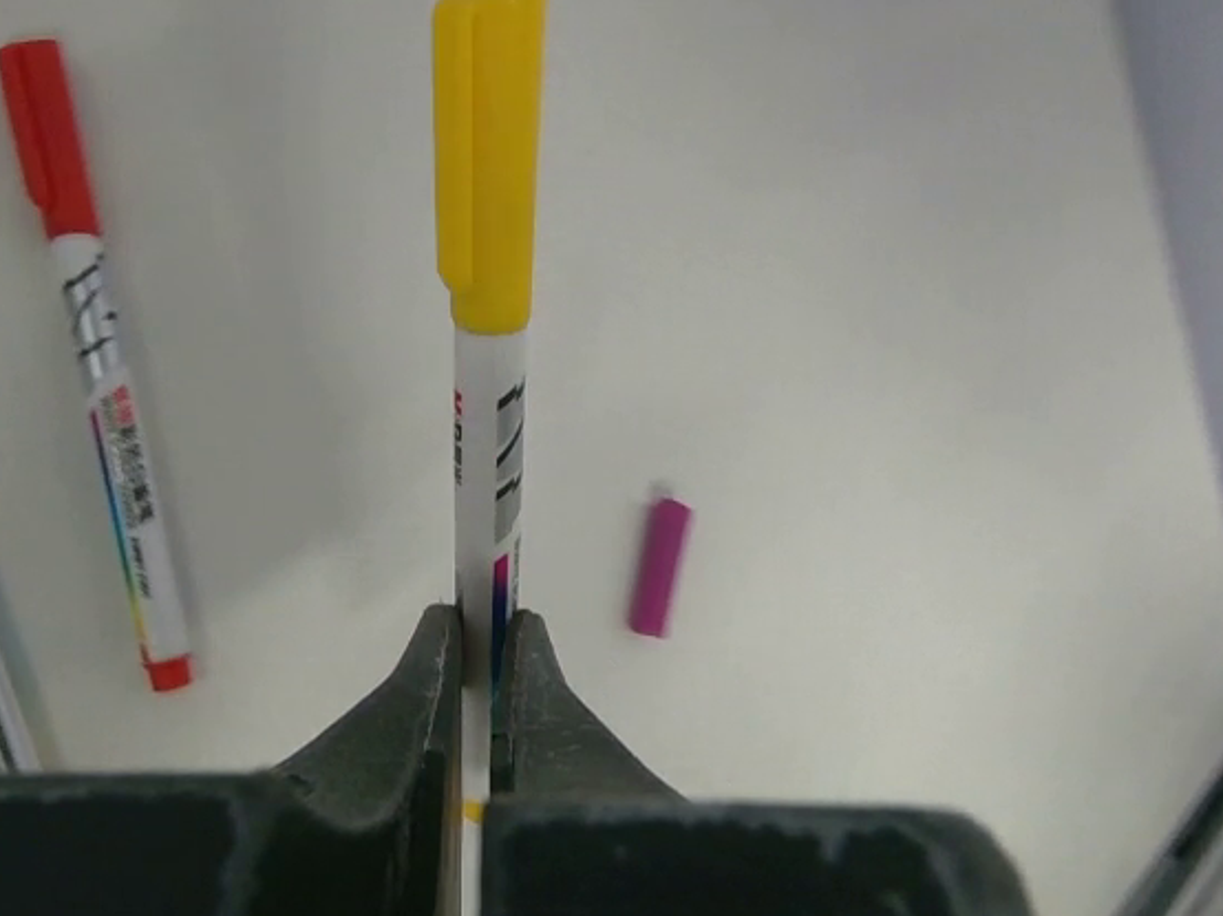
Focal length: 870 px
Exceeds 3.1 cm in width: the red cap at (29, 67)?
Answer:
No
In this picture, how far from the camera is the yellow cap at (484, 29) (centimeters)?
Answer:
9.3 cm from the camera.
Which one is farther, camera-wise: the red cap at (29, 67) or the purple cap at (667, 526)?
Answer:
The purple cap lies farther out.
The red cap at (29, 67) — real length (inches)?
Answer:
Best guess, 1.5 in.
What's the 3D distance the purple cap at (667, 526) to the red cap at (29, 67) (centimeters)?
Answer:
approx 19.4 cm
